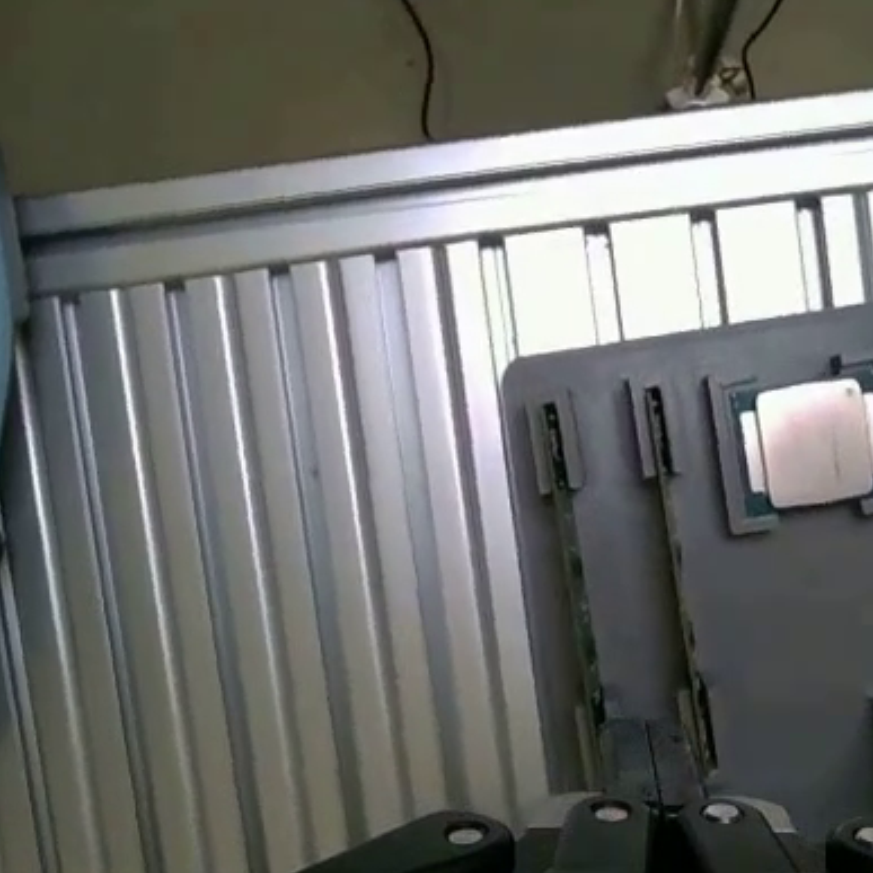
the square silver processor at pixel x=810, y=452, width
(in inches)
1.8
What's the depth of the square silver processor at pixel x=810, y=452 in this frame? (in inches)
12.3
